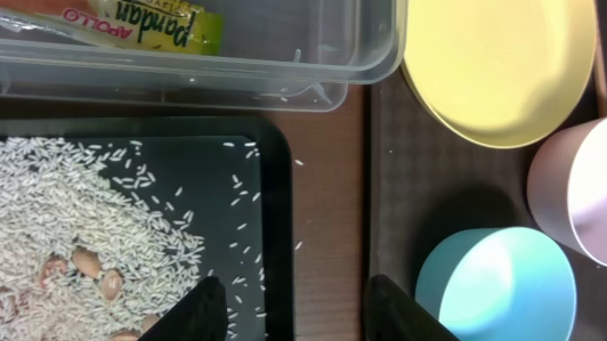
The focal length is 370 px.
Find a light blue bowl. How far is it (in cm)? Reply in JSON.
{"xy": [495, 289], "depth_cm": 30.1}
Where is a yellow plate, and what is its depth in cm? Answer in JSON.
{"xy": [500, 43], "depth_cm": 29.8}
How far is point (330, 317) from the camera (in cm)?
27.0
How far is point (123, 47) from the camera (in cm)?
20.3
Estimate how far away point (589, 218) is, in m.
0.32
